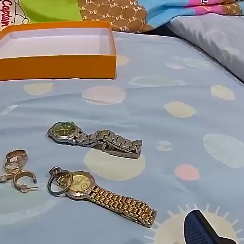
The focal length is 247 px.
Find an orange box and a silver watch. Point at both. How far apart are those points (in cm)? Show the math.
Orange box: pixel (39, 67), depth ≈ 29.9 cm
Silver watch: pixel (94, 138), depth ≈ 20.4 cm
Difference in the image plane ≈ 11.9 cm
Depth difference = 29.9 − 20.4 = 9.5 cm
Straight-line distance = √(difference in the image plane² + depth difference²) = √(11.9² + 9.5²) = 15.2 cm
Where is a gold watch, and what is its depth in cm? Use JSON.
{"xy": [103, 196], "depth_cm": 16.4}
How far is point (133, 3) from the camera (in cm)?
49.6
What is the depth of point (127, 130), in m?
0.221
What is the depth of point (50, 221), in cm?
15.3
